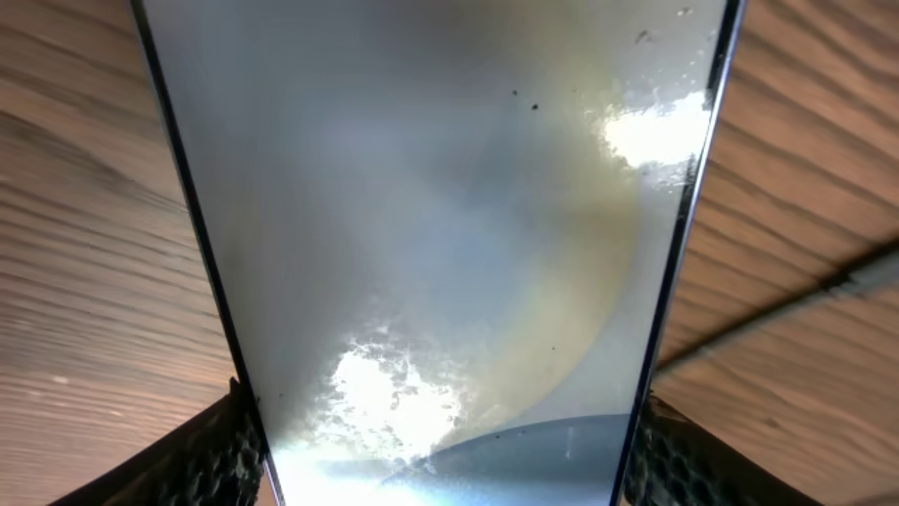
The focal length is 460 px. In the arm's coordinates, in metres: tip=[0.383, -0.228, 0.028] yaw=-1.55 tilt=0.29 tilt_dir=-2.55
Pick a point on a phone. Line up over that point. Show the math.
Phone: at (441, 149)
Where the gripper would land: (446, 415)
Offset right in the picture ~ 0.001 m
Offset up in the picture ~ 0.056 m
Picture right, in the arm's axes = (cos(yaw), sin(yaw)) = (cos(-1.55), sin(-1.55)) = (0.021, -1.000)
Picture up, in the arm's axes = (-sin(yaw), cos(yaw)) = (1.000, 0.021)
Move = offset right * picture right + offset up * picture up = 0.001 * (0.021, -1.000) + 0.056 * (1.000, 0.021) = (0.056, 0.000) m
Target = tip + move = (0.383, -0.228) + (0.056, 0.000) = (0.439, -0.228) m
Distance to move = sqrt(0.056**2 + 0.000**2) = 0.056 m
Lined up before the move (within 0.02 m)? 0.056 >= 0.02, so no
